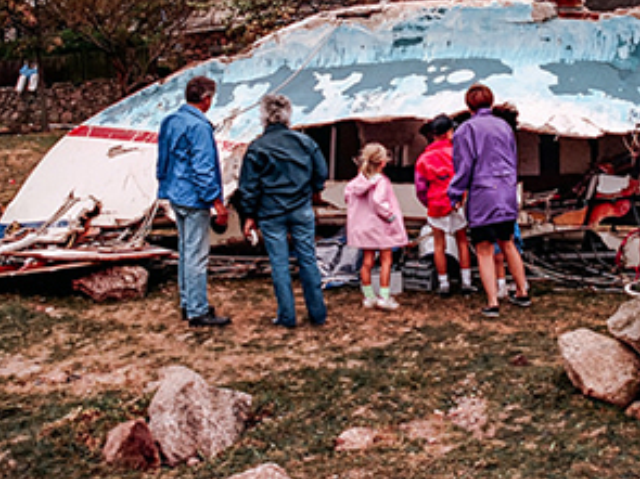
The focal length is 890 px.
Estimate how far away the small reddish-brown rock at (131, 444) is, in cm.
439.5
